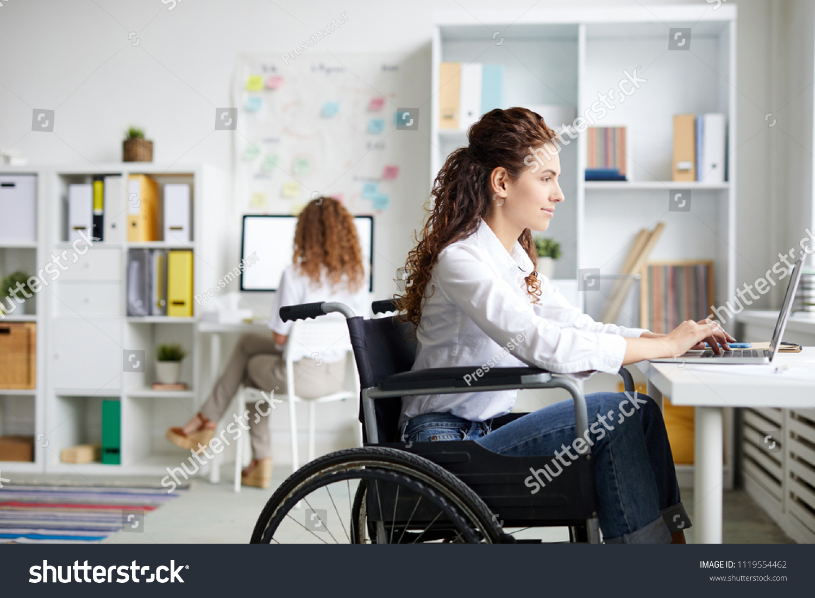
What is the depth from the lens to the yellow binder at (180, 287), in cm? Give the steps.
Edges: (180, 250), (180, 316)
True size across the view ≈ 30.6 cm
Apparent size = 316 − 250 = 66 px
Focal length ≈ 690 px
Depth = focal length × true size ÷ apparent size = 690 × 30.6 ÷ 66 = 319.9 cm
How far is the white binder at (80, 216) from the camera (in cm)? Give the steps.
Edges: (79, 184), (79, 238)
True size across the view ≈ 25.6 cm
Apparent size = 238 − 184 = 54 px
Depth = focal length × true size ÷ apparent size = 690 × 25.6 ÷ 54 = 327.1 cm
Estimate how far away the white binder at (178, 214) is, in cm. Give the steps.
Edges: (177, 183), (176, 243)
True size across the view ≈ 28.1 cm
Apparent size = √((177 − 176)² + (243 − 183)²) = 60 px
Depth = focal length × true size ÷ apparent size = 690 × 28.1 ÷ 60 = 323.1 cm
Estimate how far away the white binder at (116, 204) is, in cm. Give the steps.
Edges: (114, 175), (114, 242)
True size across the view ≈ 31.3 cm
Apparent size = 242 − 175 = 67 px
Depth = focal length × true size ÷ apparent size = 690 × 31.3 ÷ 67 = 322.3 cm
